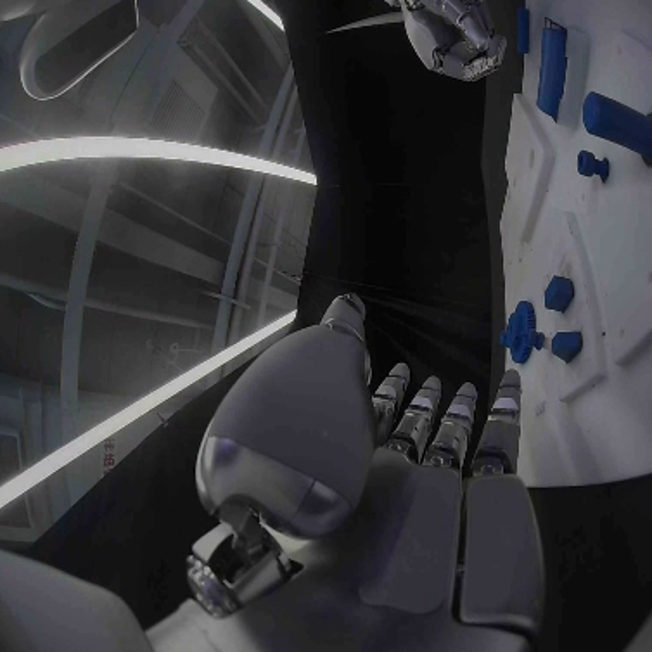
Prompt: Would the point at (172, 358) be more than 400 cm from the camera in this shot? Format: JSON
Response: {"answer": false}

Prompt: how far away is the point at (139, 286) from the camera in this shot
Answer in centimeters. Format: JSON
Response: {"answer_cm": 178.9}

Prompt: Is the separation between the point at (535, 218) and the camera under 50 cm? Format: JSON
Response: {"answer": true}

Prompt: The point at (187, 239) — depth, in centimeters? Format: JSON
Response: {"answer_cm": 202.7}

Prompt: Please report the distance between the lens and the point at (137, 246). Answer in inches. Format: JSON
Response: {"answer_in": 64.3}

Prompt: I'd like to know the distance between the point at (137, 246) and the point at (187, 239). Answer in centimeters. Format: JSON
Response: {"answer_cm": 50.8}

